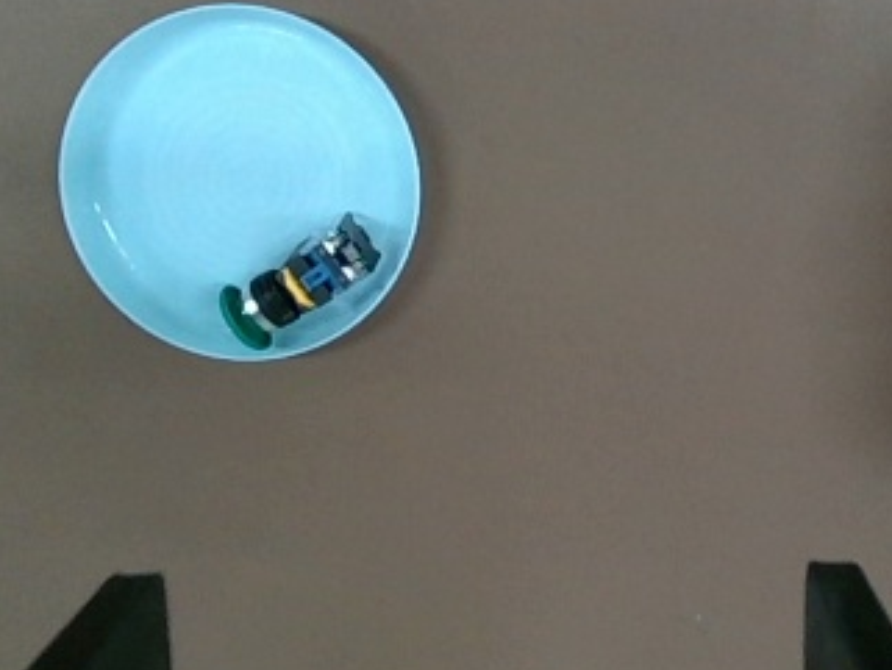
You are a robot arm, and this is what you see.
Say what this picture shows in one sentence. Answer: The picture shows a light blue plate holding a small part with a green disc-shaped end, on a plain brown surface with dark gripper fingers at the bottom corners.
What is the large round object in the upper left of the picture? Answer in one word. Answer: Plate
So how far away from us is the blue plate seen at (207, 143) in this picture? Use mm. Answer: 562 mm.
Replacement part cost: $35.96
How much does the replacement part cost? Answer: The replacement part costs $35.96.
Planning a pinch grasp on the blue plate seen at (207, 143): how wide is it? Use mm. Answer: 187 mm.
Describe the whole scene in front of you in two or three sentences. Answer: A light blue round plate sits on a plain brownish surface, with a small push-button-like part lying on it. The part has a green disc at one end, a black collar, a yellow band and a blue and dark body. Two dark gripper fingers show at the bottom corners, and the rest of the surface is mostly empty.
